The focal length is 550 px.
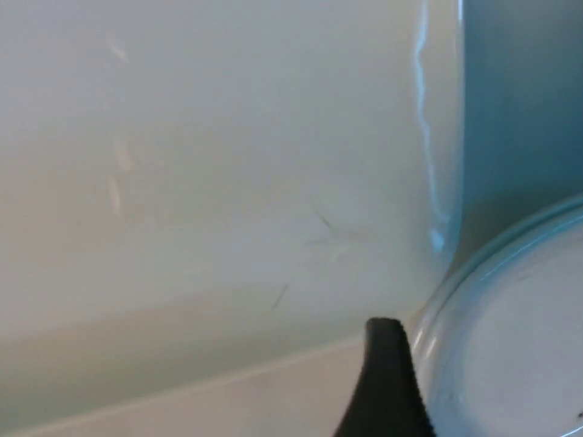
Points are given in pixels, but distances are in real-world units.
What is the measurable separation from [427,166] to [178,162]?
75 millimetres

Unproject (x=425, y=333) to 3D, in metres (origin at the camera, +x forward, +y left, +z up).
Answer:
(0.183, -0.045, -0.039)

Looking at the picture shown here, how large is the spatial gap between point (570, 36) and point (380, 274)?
0.304 feet

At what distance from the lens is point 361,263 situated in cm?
17.5

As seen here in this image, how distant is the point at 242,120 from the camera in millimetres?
153

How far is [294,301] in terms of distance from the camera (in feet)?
0.571

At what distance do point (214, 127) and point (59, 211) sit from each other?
48mm

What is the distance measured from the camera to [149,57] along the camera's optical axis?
143 mm

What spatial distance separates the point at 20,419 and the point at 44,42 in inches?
4.27

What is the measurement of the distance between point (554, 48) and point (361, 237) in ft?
0.268

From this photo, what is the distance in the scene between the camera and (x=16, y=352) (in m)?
0.160

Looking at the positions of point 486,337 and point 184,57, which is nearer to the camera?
point 184,57

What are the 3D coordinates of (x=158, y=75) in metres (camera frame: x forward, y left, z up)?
(0.144, 0.034, 0.037)

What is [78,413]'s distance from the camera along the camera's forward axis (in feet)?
0.556

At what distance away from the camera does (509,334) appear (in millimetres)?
186

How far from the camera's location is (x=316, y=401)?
0.620 feet

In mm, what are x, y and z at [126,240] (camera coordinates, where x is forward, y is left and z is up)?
(158, 47, -6)

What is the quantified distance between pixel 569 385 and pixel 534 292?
0.148 feet

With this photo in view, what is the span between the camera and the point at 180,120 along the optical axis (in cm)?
15.0
